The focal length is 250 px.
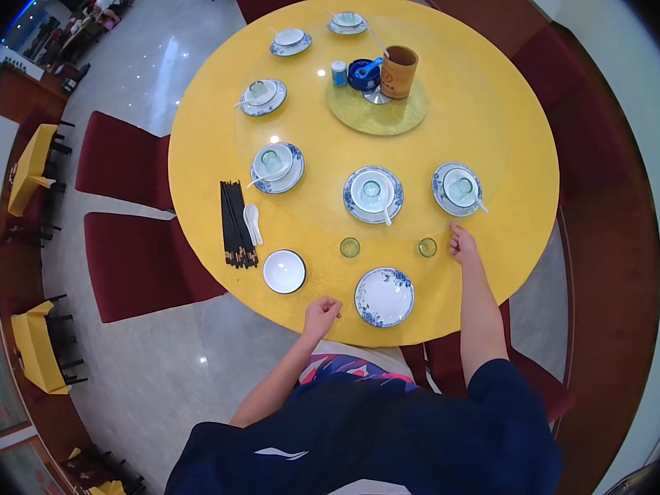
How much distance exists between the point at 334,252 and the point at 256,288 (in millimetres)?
254

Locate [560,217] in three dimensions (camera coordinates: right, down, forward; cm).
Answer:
(173.4, -23.9, 130.2)

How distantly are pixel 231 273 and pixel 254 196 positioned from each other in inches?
9.55

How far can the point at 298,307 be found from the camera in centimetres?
70.6

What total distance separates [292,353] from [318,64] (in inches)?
36.03

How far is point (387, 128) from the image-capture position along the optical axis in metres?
0.69

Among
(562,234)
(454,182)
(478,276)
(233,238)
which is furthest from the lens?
(562,234)

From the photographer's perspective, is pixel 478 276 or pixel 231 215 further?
pixel 231 215

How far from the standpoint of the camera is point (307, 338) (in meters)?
0.52

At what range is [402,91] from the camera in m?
0.66

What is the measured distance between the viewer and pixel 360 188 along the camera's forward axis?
65.0 cm

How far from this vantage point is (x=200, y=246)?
74.4cm

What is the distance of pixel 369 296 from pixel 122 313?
84.6cm

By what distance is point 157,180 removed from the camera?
100.6 cm

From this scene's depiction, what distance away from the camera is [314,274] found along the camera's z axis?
0.71 meters

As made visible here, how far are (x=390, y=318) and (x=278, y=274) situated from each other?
12.87 inches

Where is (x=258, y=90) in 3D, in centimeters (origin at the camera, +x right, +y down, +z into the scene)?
(-23.1, -51.2, 68.7)

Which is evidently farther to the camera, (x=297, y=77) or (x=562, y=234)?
(x=562, y=234)

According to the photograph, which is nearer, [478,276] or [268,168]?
[478,276]

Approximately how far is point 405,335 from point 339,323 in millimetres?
198

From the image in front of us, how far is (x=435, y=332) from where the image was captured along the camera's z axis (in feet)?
2.23

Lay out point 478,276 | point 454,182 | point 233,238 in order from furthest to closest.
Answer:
point 233,238 → point 454,182 → point 478,276

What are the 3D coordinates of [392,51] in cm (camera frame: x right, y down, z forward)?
(17.6, -55.0, 53.7)
